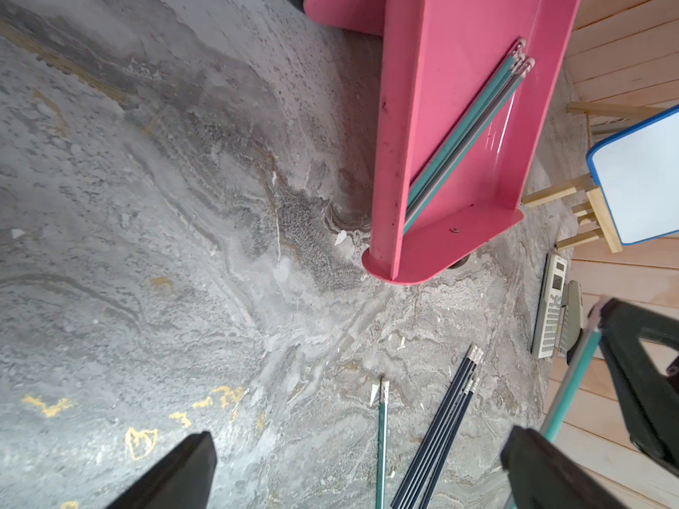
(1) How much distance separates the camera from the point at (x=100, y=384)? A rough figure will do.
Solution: 6 in
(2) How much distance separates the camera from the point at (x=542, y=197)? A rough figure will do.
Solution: 16 in
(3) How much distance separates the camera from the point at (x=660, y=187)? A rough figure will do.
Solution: 14 in
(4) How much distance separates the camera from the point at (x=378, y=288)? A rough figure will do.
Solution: 10 in
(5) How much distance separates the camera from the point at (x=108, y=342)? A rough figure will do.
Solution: 6 in
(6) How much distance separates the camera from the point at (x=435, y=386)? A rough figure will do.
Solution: 13 in
